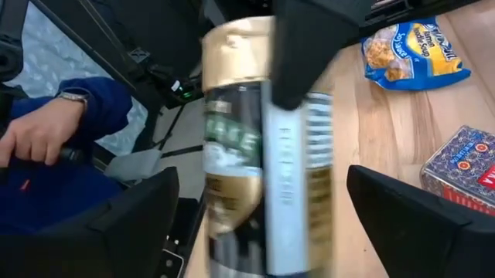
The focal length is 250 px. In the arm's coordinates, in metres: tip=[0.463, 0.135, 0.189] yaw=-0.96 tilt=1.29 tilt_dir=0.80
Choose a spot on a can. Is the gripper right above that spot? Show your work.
Can: pixel (263, 155)
Where the gripper would land: (269, 180)
Gap right in the picture ≈ 0.009 m, ignoring height (the point only appears left of the landing spot because of the viewpoint)
Gap up in the picture ≈ -0.008 m, ignoring height (the point only appears above the landing spot because of the viewpoint)
Picture right, in the arm's axes = (cos(yaw), sin(yaw)) = (cos(-0.96), sin(-0.96)) = (0.574, -0.819)
Picture up, in the arm's axes = (-sin(yaw), cos(yaw)) = (0.819, 0.574)
Move = gap right · picture right + gap up · picture up = 0.009 · (0.574, -0.819) + (-0.008) · (0.819, 0.574) = (-0.001, -0.012) m
New position = tip + move = (0.463, 0.135) + (-0.001, -0.012) = (0.462, 0.123) m
Distance to move = √((-0.001)² + (-0.012)²) = 0.012 m
Lined up (within 0.02 m)? 0.012 < 0.02, so yes
